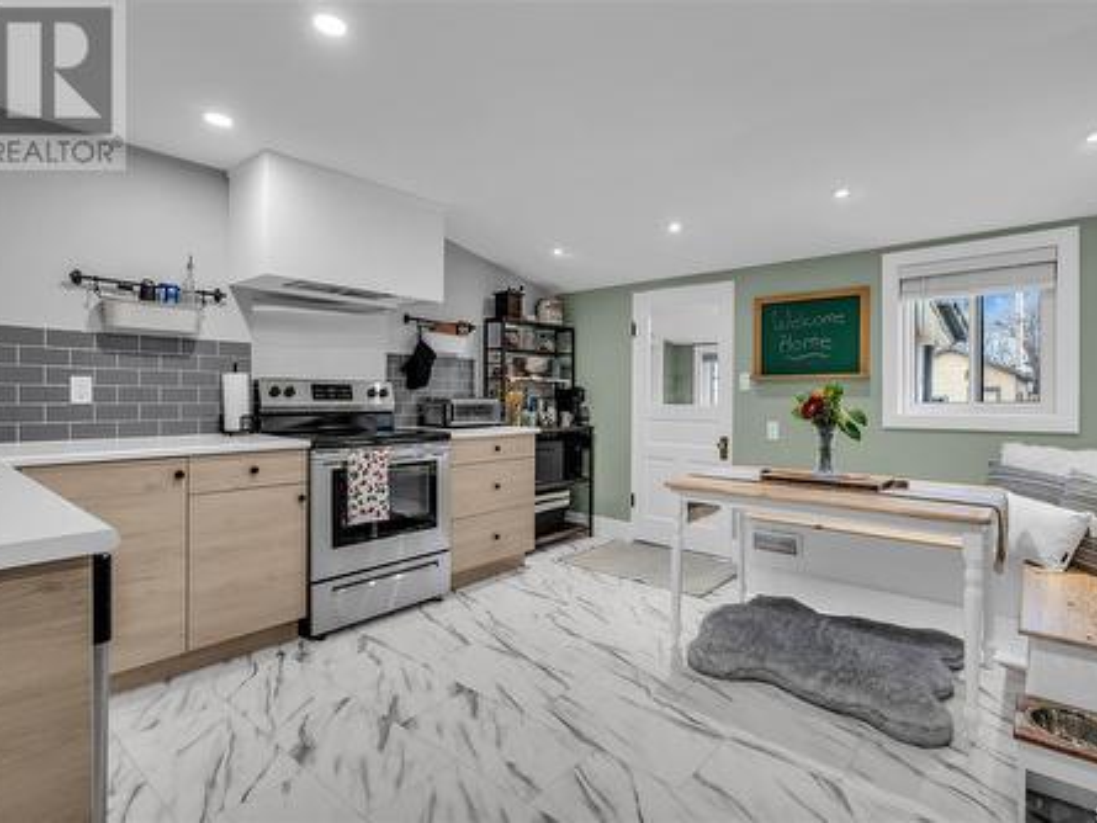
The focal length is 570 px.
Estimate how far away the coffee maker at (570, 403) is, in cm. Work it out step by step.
Edges: (572, 385), (572, 426)
Actual span ~ 35.2 cm
Span in pixels = 426 - 385 = 41 px
Distance from the camera = focal length * actual span / span in pixels = 570 * 35.2 / 41 = 489.4 cm
